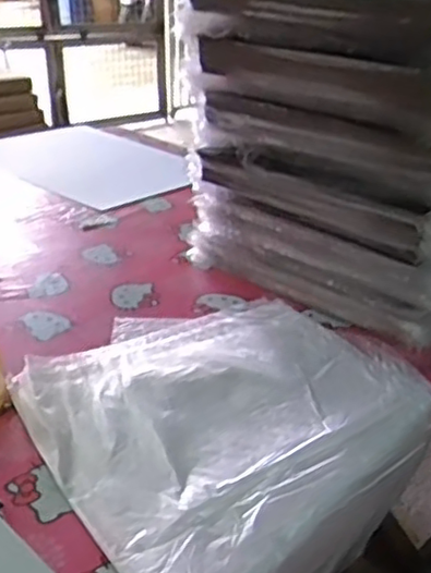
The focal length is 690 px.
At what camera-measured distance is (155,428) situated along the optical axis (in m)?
0.765

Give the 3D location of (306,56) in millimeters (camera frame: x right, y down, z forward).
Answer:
(116, -288, 910)

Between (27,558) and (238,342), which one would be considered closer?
(27,558)

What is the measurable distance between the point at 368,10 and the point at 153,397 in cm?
50.2

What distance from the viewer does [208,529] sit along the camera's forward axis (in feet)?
2.103

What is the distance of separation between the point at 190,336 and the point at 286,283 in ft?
0.636

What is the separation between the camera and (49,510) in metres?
0.662

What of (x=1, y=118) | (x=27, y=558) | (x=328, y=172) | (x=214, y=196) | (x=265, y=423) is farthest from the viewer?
(x=1, y=118)

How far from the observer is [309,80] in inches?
36.47

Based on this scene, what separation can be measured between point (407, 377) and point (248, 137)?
0.411 m

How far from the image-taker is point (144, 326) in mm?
986

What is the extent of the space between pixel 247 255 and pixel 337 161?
0.230m

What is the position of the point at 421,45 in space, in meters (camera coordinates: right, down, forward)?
(0.226, -0.261, 0.776)

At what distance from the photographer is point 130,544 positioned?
0.620 metres

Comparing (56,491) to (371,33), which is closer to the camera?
(56,491)

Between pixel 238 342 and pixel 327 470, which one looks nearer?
pixel 327 470

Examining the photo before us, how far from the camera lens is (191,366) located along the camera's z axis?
0.874 metres

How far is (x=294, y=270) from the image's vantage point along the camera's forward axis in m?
1.051

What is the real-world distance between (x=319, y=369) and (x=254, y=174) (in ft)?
1.031

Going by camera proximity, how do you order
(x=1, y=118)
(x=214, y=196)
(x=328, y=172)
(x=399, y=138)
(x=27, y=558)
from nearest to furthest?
(x=27, y=558), (x=399, y=138), (x=328, y=172), (x=214, y=196), (x=1, y=118)

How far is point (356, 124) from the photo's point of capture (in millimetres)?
909

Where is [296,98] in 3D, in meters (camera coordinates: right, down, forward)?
(0.109, -0.248, 0.953)

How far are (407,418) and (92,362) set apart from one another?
39.8cm
